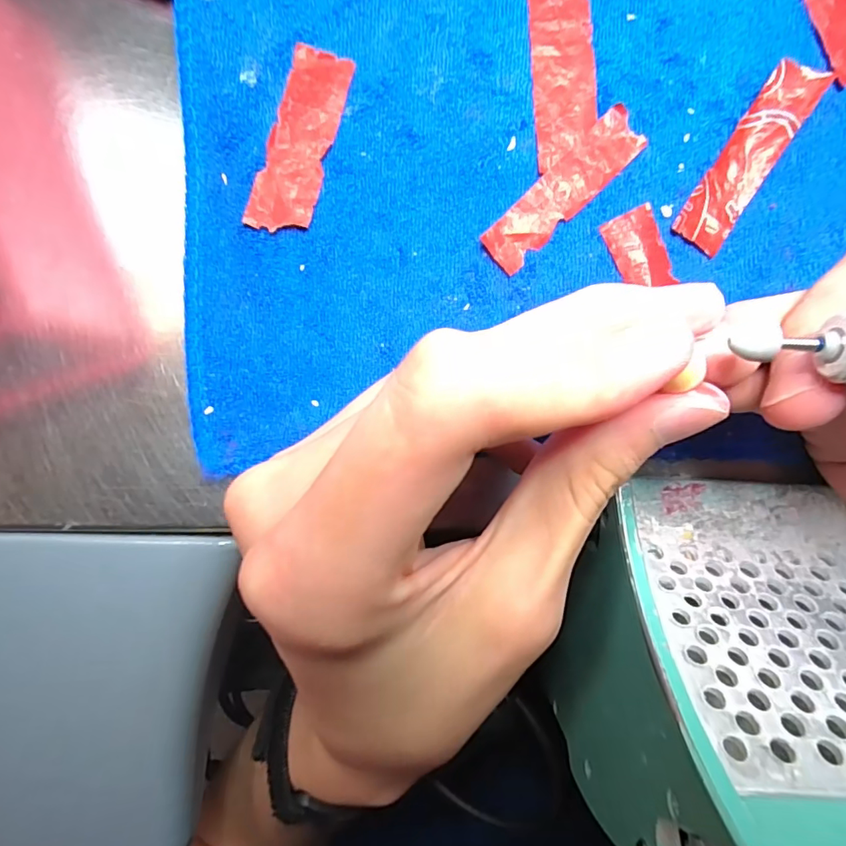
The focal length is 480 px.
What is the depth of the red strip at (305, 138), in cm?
15.0
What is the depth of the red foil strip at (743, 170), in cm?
14.7
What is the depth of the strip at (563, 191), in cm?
15.0
